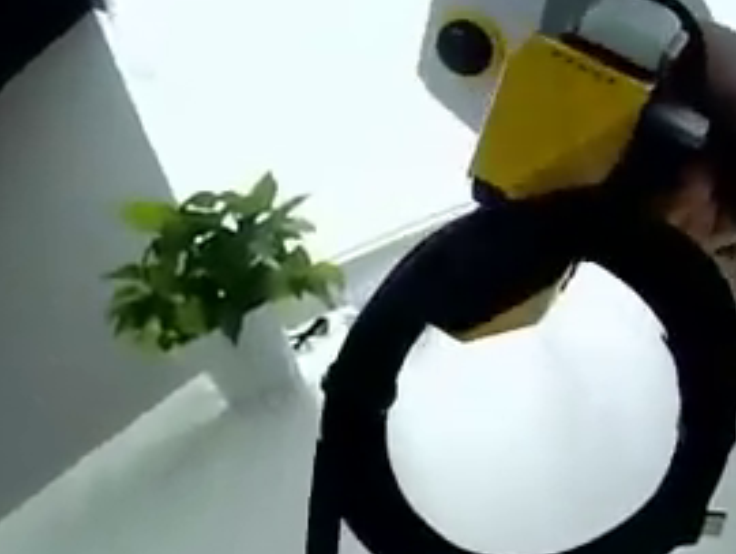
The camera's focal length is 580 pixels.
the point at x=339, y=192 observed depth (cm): 224.1
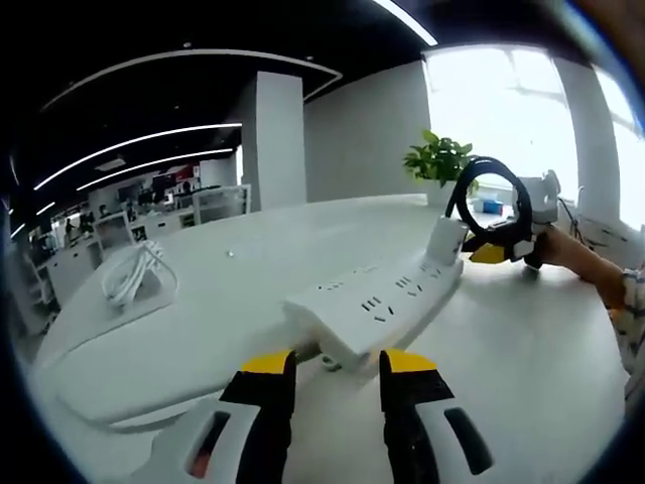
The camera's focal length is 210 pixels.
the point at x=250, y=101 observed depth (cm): 222.7
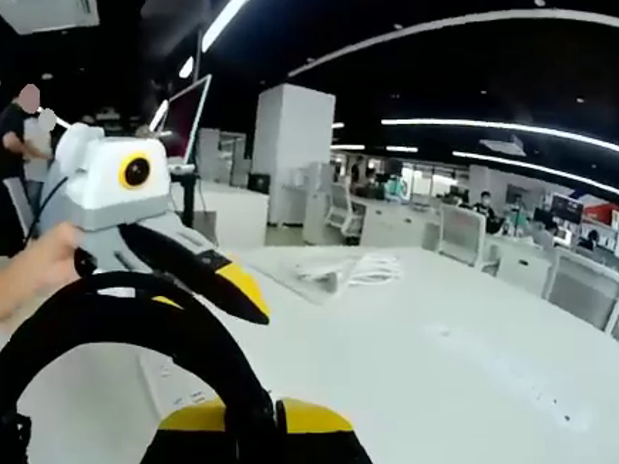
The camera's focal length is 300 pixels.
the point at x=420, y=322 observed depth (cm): 42.9
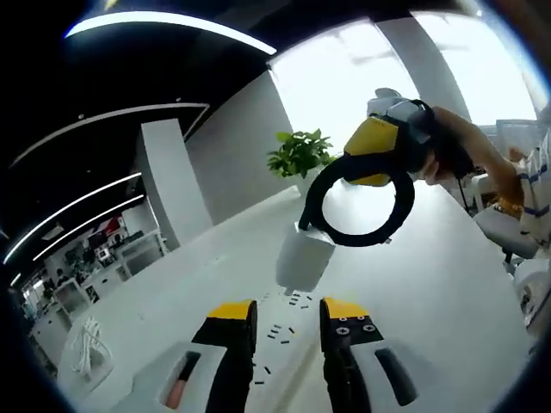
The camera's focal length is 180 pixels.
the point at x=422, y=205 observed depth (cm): 32.7
